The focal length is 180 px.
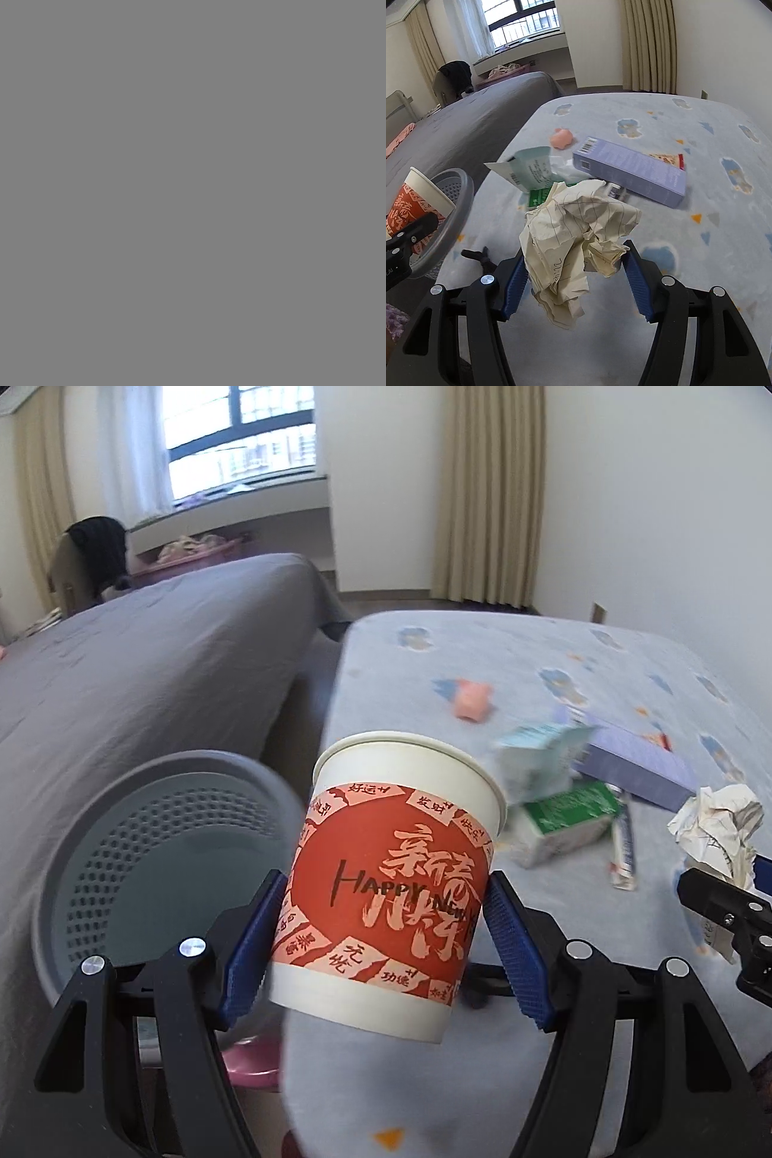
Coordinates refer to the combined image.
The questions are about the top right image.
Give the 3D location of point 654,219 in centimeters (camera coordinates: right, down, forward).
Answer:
(9.4, 3.2, 21.0)

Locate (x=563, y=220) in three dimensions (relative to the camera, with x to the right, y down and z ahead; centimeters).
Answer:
(-0.9, 1.5, 9.9)

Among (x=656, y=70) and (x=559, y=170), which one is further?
(x=656, y=70)

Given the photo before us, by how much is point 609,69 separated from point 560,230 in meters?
2.000

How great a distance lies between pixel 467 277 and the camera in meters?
0.193

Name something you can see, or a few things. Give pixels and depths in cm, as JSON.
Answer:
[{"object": "table", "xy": [725, 208], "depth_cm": 19.5}, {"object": "crumpled paper", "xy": [576, 231], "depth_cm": 10.0}]

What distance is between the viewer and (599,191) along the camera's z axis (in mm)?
98

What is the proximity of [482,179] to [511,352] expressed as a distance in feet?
1.920

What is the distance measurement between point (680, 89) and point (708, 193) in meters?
1.652

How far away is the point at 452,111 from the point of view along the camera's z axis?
90.5 centimetres

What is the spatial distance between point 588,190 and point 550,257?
1.62 inches

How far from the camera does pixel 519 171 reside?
19.2 cm

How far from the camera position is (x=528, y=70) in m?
1.992

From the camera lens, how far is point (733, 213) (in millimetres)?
187

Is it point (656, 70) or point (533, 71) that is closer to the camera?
point (656, 70)

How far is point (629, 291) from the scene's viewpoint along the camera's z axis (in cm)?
16.0

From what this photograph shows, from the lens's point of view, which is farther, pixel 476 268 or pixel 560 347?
pixel 476 268

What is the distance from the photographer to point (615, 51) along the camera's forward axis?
1.388m
